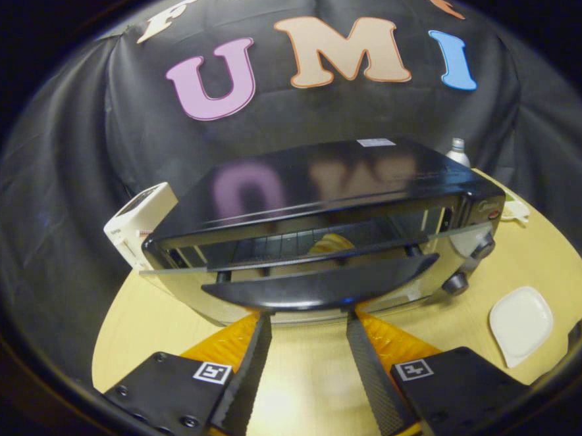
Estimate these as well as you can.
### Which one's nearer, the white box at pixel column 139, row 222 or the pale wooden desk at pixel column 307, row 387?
The pale wooden desk is closer to the camera.

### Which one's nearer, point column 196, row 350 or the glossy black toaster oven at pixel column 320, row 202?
Point column 196, row 350 is closer to the camera.

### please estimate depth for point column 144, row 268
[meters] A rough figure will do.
Looks like 0.36 m.

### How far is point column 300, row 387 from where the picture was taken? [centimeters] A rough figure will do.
Point column 300, row 387 sits about 16 cm away.

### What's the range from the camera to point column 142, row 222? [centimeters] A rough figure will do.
Depth: 34 cm.

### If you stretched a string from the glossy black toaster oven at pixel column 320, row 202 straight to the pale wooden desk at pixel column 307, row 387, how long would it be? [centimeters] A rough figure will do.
Around 22 cm, point to point.

